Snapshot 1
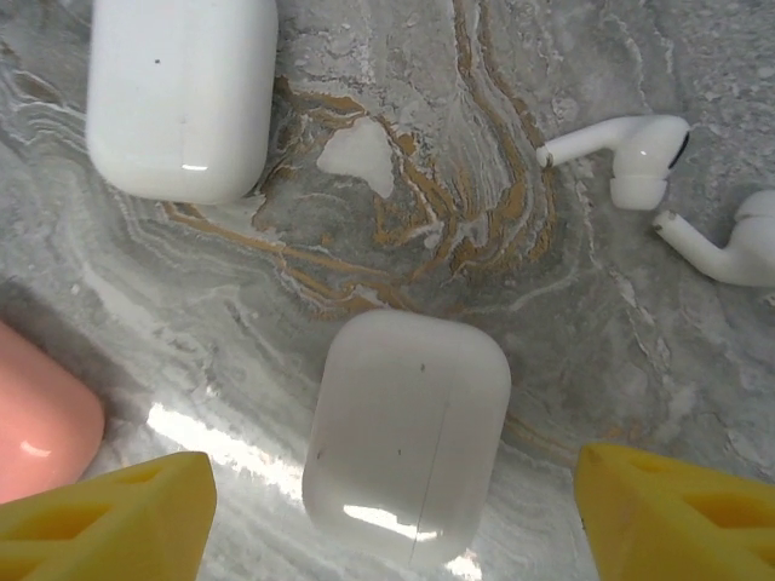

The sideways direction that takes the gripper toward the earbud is right.
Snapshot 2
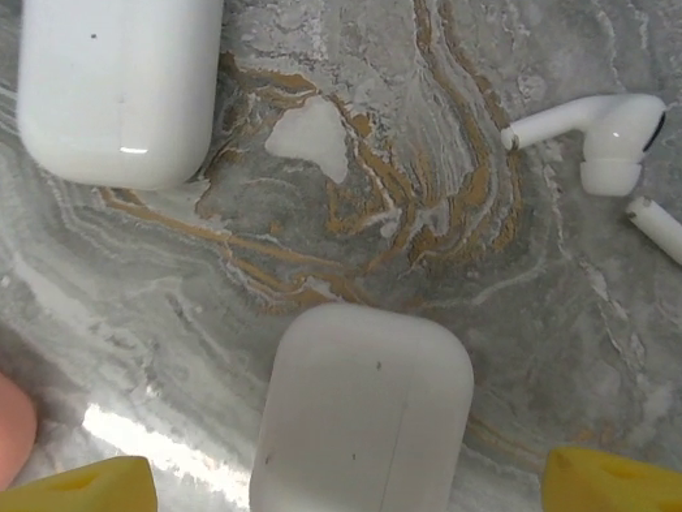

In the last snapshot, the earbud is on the right.
